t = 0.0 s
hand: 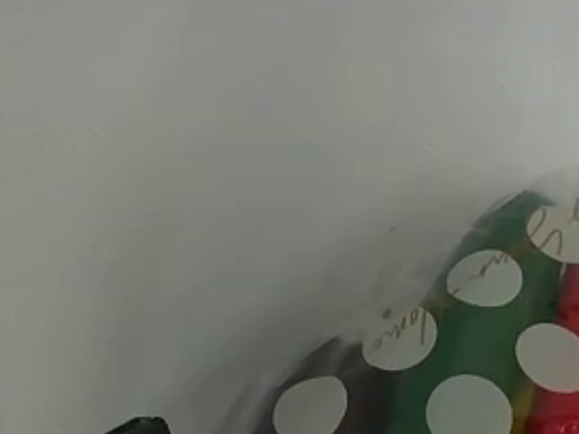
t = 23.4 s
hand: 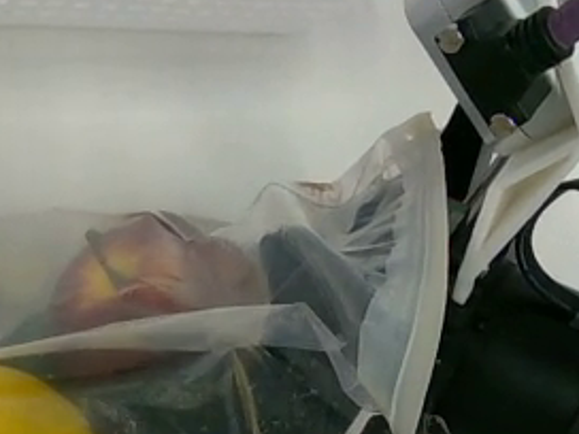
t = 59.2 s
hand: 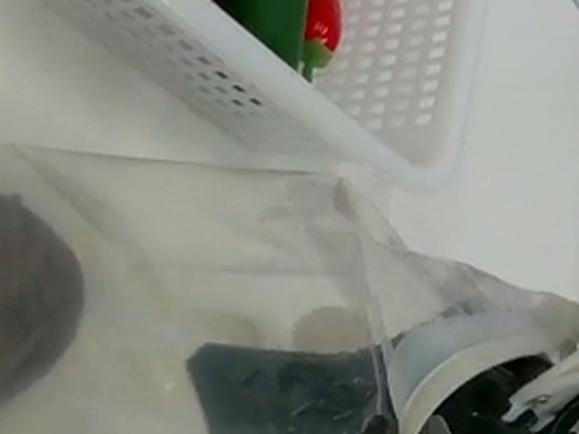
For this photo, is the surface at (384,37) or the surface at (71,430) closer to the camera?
surface at (71,430)

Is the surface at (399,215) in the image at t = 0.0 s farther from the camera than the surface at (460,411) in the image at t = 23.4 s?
yes

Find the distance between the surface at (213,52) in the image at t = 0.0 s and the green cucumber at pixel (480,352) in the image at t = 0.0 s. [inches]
8.4

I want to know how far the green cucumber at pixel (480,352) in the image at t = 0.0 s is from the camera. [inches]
11.2

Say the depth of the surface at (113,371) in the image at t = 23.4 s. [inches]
10.3

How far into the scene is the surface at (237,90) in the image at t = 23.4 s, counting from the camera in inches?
16.4

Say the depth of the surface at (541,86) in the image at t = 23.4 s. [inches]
6.4

